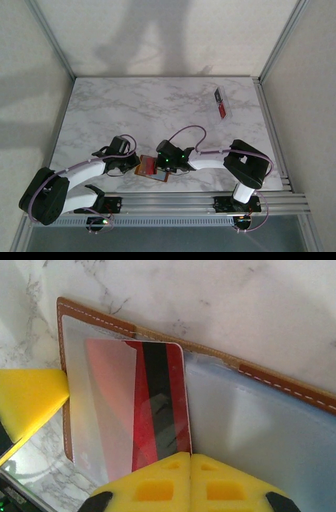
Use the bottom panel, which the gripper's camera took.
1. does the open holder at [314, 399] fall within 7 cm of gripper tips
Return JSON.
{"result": true}
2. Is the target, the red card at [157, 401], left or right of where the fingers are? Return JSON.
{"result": "left"}
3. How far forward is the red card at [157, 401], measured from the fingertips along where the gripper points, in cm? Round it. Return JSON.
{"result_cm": 1}
